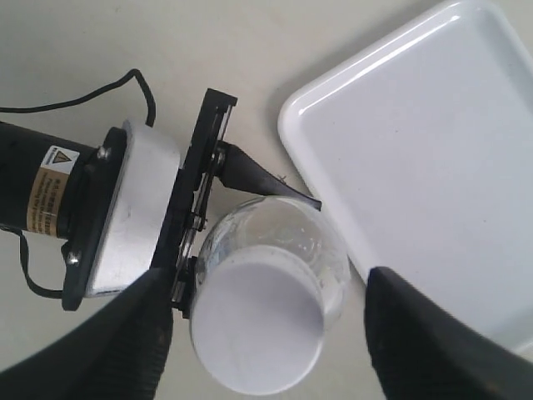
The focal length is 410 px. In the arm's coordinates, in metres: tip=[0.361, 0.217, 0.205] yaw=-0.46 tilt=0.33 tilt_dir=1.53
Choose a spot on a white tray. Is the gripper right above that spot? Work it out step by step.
White tray: pixel (410, 139)
Spot straight below the gripper: (270, 300)
Offset right in the image: about 0.087 m
Offset up in the image: about 0.061 m
Image right, in the arm's axes = (cos(yaw), sin(yaw)) = (cos(-0.46), sin(-0.46)) = (0.896, -0.444)
Image up, in the arm's axes = (-sin(yaw), cos(yaw)) = (0.444, 0.896)
Move = offset right * image right + offset up * image up = 0.087 * (0.896, -0.444) + 0.061 * (0.444, 0.896) = (0.105, 0.016) m
Goal = tip + move = (0.361, 0.217) + (0.105, 0.016) = (0.466, 0.233) m
Length of the move = sqrt(0.105^2 + 0.016^2) = 0.106 m
Lined up (within 0.02 m)? 0.106 >= 0.02, so no
